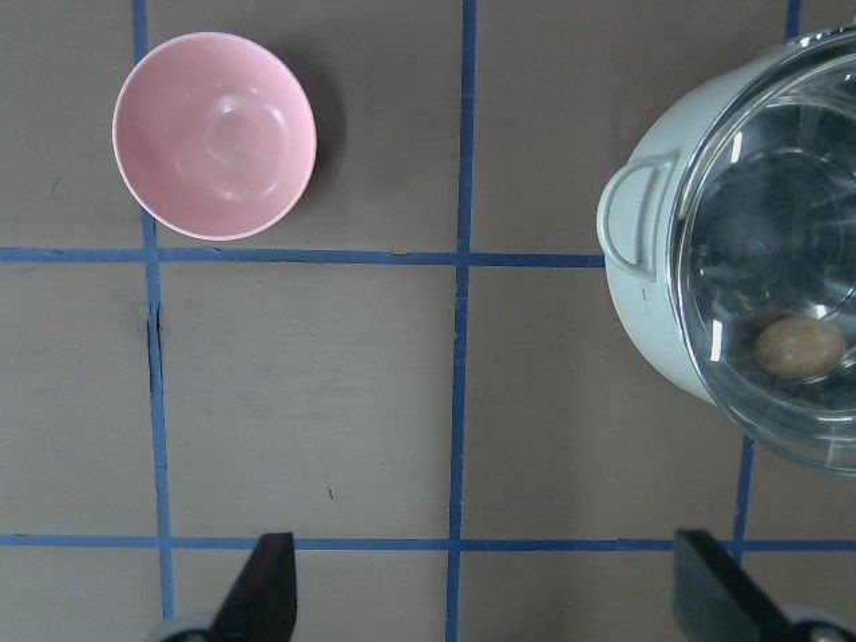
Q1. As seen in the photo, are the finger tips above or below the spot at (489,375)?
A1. below

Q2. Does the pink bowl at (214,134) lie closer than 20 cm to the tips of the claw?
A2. no

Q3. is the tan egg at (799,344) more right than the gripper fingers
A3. yes

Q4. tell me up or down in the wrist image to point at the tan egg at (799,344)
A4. up

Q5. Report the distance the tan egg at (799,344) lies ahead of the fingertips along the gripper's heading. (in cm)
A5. 26.5

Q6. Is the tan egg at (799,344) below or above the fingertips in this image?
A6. above

